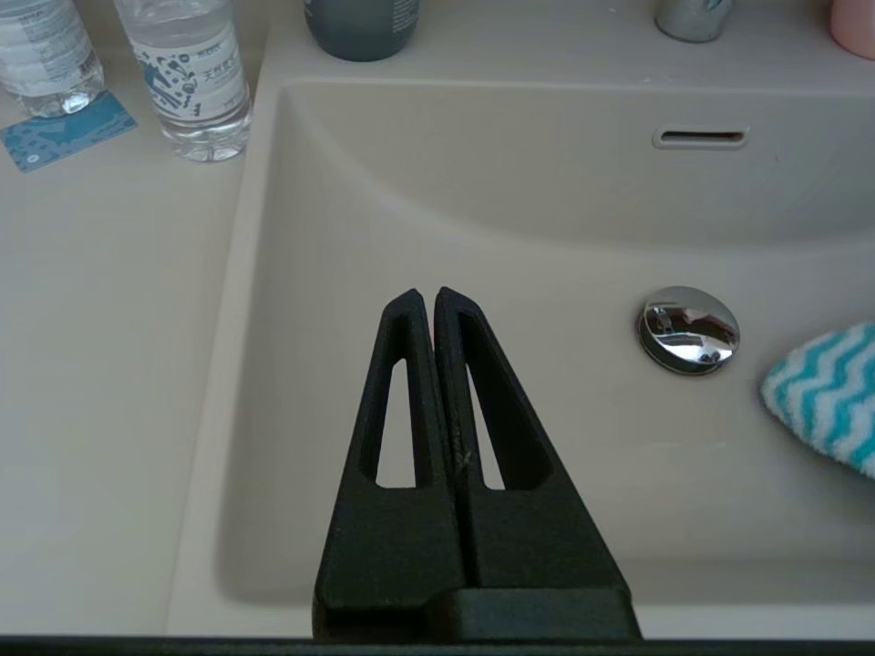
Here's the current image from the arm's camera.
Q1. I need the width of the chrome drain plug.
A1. approximately 67 mm

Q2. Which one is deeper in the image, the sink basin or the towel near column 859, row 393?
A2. the sink basin

